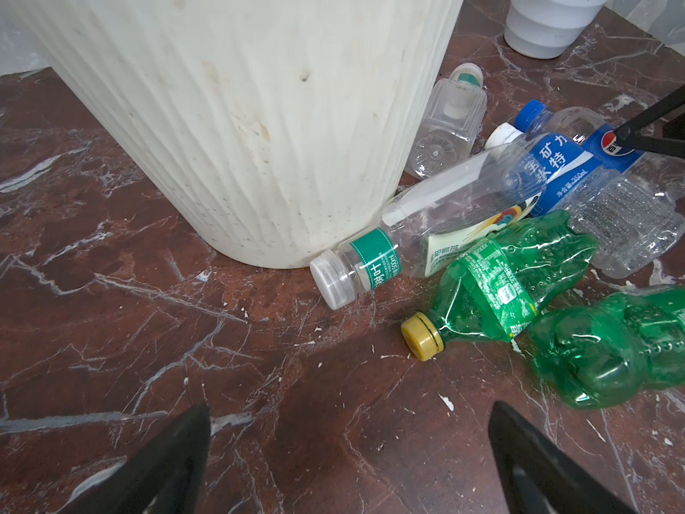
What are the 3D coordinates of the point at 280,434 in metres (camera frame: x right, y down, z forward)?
(-0.042, 0.115, 0.199)

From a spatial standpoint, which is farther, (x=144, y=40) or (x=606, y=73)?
(x=606, y=73)

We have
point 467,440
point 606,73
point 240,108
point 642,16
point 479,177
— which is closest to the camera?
point 240,108

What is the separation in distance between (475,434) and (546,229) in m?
0.152

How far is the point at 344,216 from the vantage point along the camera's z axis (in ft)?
0.675

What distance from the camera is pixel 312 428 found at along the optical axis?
0.661ft

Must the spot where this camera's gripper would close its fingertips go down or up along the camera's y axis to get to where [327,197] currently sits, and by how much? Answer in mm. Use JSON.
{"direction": "up", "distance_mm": 84}

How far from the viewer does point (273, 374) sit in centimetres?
21.7

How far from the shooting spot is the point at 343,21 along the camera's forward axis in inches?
3.83

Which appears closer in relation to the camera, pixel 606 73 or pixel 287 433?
pixel 287 433

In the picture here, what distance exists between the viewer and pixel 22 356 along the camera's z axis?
22.1 centimetres

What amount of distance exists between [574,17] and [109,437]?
2.051 feet

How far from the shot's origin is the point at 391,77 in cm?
12.8

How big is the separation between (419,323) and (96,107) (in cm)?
21.4

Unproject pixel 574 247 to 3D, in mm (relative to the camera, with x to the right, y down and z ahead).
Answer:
(176, -6, 214)

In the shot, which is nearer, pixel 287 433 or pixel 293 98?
pixel 293 98

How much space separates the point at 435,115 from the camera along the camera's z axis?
0.259m

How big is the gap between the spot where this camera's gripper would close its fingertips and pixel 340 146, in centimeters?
11.4

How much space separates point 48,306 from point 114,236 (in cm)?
6.9

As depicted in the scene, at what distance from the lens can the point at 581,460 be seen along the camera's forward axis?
0.638ft

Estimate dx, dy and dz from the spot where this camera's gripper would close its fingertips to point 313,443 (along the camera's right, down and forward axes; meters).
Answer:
(-0.021, 0.068, 0.103)

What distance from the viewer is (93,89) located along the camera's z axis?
12.2 centimetres

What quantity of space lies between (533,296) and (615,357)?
56 millimetres

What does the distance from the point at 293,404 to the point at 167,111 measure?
182mm

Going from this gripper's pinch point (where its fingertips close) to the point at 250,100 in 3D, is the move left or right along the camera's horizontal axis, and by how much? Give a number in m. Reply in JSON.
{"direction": "left", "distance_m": 0.037}

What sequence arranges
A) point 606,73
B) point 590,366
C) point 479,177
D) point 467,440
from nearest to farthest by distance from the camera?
1. point 590,366
2. point 467,440
3. point 479,177
4. point 606,73

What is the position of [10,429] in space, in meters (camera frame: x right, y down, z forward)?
(-0.224, 0.109, 0.199)
